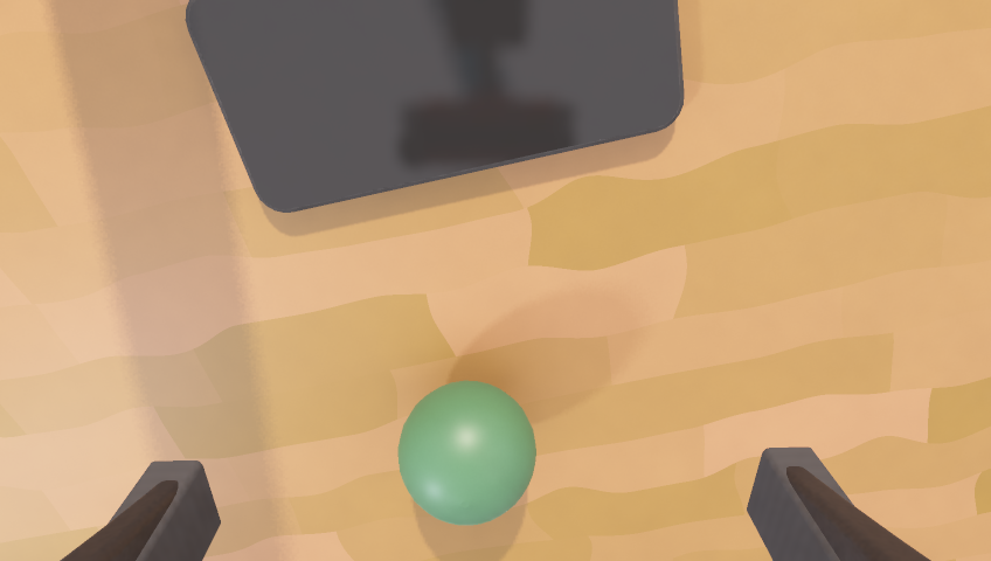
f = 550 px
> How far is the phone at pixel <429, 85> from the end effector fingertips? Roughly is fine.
around 6 inches
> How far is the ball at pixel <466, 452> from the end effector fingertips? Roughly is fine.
around 5 inches
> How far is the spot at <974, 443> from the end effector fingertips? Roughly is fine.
around 12 inches
